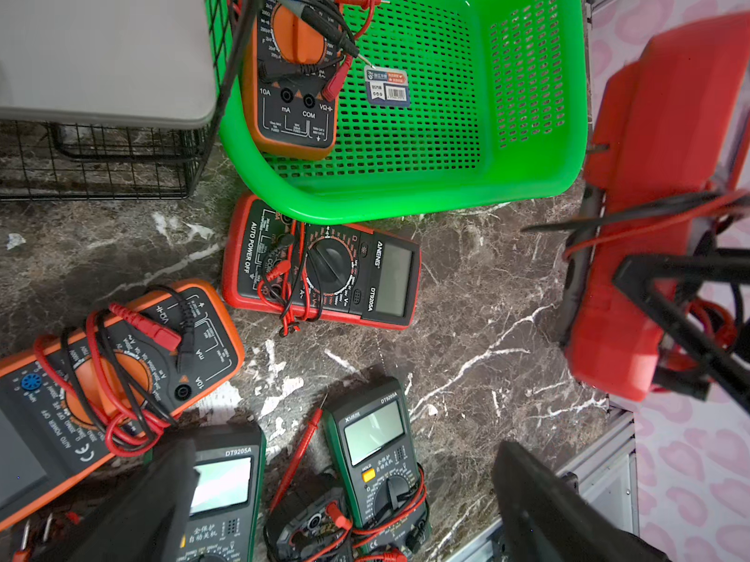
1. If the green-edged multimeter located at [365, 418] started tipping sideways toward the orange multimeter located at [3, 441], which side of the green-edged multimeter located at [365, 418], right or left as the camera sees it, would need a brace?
left
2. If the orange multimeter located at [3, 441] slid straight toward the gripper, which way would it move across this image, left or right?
right
